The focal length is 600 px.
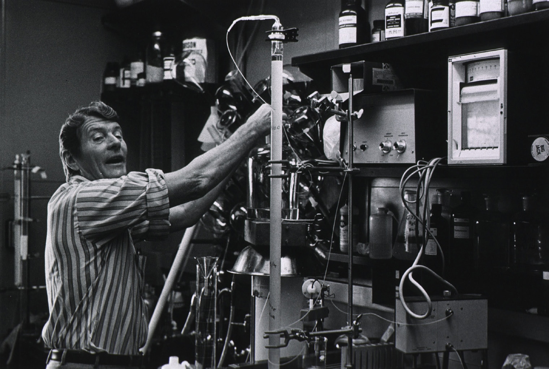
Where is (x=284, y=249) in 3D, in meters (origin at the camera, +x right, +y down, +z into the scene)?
(0.03, 0.19, 1.76)

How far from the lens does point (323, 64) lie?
2.24 metres

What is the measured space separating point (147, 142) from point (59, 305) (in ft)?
6.71

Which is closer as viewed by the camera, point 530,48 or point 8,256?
point 530,48

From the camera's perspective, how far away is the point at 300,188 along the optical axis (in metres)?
2.28

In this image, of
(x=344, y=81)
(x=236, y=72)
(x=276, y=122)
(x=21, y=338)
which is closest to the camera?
(x=276, y=122)

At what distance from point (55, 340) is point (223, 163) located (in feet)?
2.49

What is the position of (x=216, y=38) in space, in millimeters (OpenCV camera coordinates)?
(-335, -844, 3459)

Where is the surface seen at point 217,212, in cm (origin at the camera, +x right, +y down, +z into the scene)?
(-28, 14, 293)

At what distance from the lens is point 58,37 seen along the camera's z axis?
3.61 m

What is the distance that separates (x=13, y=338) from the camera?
345 centimetres

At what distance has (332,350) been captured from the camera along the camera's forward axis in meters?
2.38

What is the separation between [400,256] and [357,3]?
934 mm

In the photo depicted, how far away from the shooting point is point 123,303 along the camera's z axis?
1.86 metres

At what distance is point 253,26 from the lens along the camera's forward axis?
3121 millimetres

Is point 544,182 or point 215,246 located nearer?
point 544,182

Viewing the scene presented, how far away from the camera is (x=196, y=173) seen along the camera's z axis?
1766mm

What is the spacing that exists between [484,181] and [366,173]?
386mm

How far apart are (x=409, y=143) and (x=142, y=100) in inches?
86.1

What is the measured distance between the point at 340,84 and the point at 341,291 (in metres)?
0.84

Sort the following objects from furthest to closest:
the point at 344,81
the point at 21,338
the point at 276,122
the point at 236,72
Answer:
the point at 21,338, the point at 236,72, the point at 344,81, the point at 276,122

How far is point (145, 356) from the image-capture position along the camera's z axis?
3295mm

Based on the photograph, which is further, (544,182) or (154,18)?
(154,18)
